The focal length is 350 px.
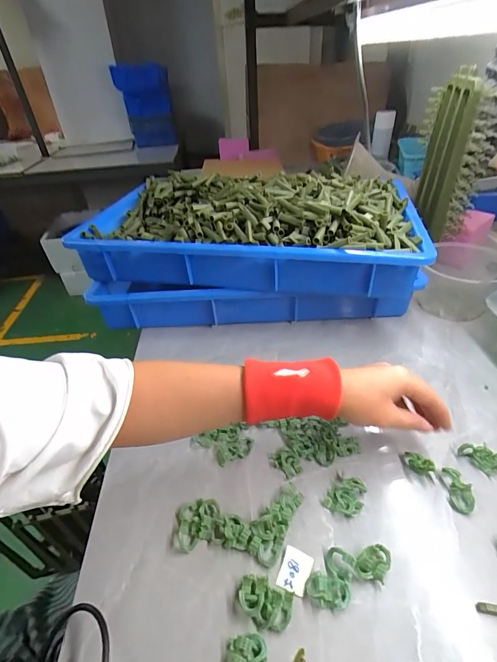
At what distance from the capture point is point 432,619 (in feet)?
0.94

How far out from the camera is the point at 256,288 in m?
0.56

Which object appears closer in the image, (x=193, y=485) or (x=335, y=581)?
(x=335, y=581)

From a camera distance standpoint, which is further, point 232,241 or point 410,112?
point 410,112

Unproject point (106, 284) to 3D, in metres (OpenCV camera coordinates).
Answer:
(-0.250, -0.082, 0.608)

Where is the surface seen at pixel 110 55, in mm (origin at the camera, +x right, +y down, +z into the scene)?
(-859, -1716, 2155)

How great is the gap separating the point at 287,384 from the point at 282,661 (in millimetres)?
214

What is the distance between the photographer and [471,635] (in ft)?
0.91

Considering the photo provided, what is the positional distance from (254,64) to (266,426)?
4.623 feet

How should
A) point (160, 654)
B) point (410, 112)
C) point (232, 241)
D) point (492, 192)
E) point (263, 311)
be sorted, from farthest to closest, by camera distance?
point (410, 112) > point (492, 192) > point (263, 311) > point (232, 241) > point (160, 654)

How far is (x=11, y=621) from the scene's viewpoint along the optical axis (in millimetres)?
398

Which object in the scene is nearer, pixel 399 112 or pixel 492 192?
pixel 492 192

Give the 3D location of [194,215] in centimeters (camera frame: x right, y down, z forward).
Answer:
(-8.7, -18.8, 56.4)

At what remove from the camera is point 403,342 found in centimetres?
55.6

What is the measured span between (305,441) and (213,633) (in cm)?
20.0

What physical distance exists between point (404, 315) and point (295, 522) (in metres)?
0.41

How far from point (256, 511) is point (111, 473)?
17.2 cm

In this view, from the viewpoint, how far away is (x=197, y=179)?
2.392ft

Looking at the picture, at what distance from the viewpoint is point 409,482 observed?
377 mm

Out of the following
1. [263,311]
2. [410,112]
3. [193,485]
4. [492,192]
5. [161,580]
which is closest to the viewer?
[161,580]

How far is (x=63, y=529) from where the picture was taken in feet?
2.55

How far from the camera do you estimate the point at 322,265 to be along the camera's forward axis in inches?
19.30

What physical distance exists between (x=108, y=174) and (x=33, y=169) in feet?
1.37
